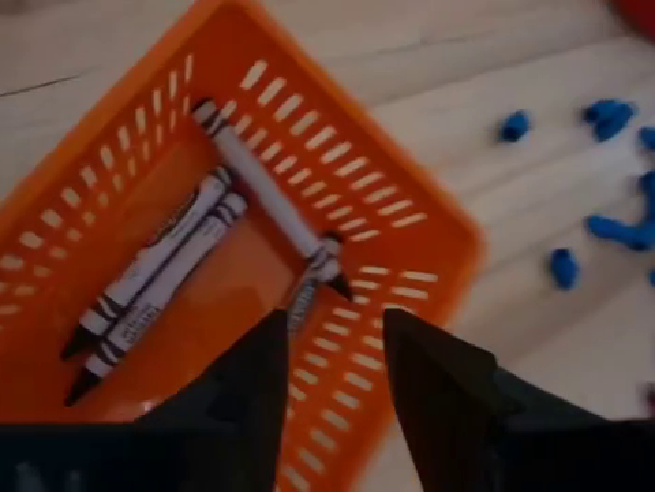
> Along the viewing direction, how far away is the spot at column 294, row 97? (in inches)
5.7 in
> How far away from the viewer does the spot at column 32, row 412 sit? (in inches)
5.3 in
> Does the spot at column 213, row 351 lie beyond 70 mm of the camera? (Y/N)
Y
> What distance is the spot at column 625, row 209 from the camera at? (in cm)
27.5 cm
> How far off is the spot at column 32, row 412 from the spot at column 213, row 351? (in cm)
6.0 cm
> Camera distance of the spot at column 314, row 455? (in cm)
13.6 cm
